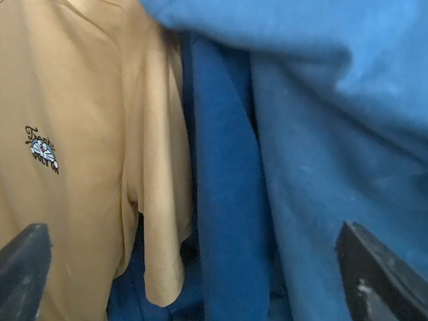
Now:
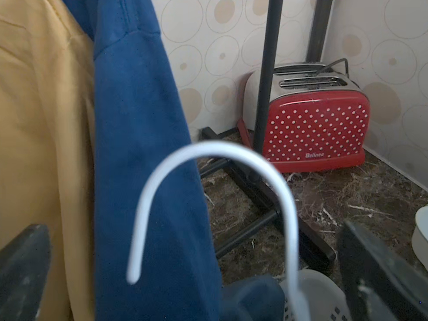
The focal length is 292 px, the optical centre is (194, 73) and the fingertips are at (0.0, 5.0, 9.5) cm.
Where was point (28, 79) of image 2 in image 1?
[112, 55]
